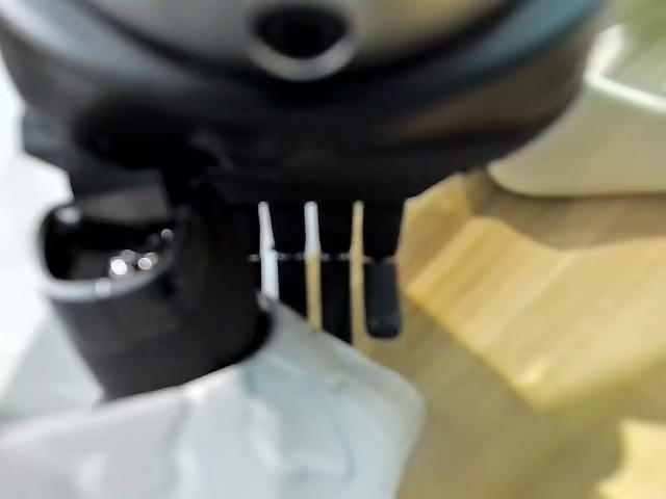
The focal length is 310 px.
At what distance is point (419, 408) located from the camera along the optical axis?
0.102 metres

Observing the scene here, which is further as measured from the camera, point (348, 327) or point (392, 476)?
point (348, 327)

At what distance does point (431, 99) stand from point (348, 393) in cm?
7.0

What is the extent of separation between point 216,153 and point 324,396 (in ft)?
0.198

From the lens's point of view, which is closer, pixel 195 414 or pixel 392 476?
pixel 195 414

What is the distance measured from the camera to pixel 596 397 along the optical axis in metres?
0.094

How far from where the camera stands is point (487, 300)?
162 mm

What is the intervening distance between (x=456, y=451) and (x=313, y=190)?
0.121 m

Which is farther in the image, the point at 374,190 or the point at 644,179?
the point at 644,179

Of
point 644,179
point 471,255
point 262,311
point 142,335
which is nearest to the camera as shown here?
point 142,335

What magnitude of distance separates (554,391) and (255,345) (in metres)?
0.103

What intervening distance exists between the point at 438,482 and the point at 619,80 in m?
0.170

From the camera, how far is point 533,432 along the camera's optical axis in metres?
0.104

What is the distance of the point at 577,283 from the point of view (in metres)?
0.123

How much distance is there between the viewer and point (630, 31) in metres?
0.112

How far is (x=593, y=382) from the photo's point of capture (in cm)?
9.7

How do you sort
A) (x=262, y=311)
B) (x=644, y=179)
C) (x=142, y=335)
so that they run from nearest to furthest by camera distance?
(x=142, y=335), (x=262, y=311), (x=644, y=179)

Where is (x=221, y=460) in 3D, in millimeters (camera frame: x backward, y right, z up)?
(-64, -23, -41)

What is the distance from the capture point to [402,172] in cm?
6.1

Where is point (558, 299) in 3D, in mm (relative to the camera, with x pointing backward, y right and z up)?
(-126, 92, -16)

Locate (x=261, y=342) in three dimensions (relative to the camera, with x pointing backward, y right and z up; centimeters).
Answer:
(-7.3, -1.6, -1.9)

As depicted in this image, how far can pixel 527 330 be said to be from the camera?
0.131 meters

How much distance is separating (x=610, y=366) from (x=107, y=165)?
0.141 m
